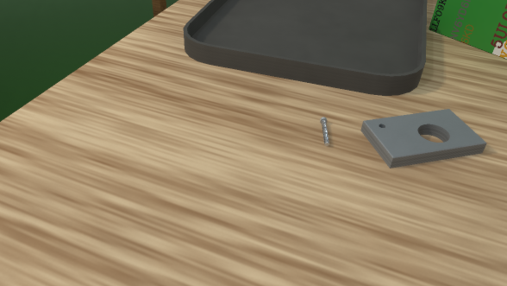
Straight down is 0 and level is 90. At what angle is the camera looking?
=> 51°
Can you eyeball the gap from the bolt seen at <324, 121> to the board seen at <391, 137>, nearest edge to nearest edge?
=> 0.021 meters
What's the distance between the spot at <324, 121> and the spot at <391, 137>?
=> 0.043 meters
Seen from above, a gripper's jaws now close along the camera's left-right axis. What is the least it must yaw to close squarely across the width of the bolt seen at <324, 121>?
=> 0°
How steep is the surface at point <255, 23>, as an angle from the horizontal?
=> 0°
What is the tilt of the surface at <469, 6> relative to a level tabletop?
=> 90°
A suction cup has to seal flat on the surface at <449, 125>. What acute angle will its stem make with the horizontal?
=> 89°
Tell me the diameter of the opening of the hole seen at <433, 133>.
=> 0.018 meters
